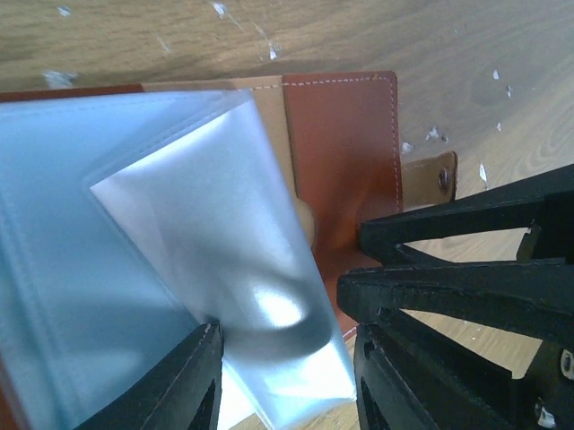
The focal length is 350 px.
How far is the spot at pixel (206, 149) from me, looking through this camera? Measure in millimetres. Roughly 89mm.
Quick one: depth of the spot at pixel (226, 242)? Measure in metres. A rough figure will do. 0.10m from the camera.
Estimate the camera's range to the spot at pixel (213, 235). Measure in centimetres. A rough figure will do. The depth is 9cm.
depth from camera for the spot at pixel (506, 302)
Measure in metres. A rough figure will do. Estimated at 0.08m.
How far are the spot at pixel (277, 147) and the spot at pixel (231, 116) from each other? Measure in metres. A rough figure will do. ~0.03m
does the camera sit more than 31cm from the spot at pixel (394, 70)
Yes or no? No
